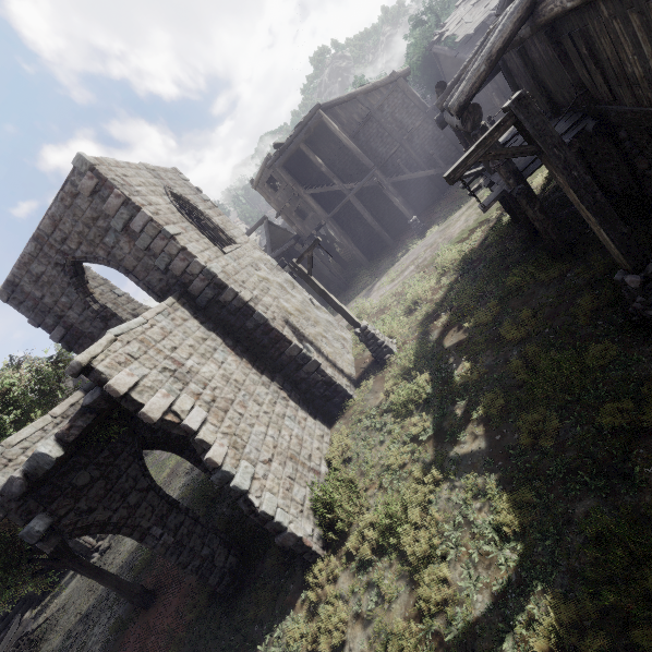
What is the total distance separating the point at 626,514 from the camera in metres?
4.67

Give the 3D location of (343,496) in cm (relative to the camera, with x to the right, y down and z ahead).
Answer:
(45, 424, 859)

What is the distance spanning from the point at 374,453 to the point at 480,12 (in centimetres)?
2689

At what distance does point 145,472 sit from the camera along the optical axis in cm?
978

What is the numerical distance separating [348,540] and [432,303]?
9735 millimetres

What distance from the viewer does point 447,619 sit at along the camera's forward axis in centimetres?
548

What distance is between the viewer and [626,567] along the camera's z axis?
13.5ft

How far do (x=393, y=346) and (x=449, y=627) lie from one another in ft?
30.2

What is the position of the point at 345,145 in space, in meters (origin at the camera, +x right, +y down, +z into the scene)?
(1.42, -13.26, 25.87)

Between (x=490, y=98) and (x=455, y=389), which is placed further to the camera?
(x=490, y=98)

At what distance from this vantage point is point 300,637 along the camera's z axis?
23.5ft

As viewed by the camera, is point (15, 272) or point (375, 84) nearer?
point (15, 272)

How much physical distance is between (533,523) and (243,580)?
309 inches

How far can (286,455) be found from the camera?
9646mm

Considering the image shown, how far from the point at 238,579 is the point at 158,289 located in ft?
29.5

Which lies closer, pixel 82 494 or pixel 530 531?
pixel 530 531

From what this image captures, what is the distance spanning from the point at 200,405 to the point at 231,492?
2.19m

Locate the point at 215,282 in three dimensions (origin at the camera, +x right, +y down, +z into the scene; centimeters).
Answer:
(-359, -140, 1142)

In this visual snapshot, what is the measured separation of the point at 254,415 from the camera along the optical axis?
985 cm

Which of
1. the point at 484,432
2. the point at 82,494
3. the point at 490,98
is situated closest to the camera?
the point at 484,432

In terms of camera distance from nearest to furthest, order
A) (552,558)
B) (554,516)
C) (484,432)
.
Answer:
1. (552,558)
2. (554,516)
3. (484,432)

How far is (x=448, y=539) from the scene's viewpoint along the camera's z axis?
6465 mm

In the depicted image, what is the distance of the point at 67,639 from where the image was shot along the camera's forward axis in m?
14.9
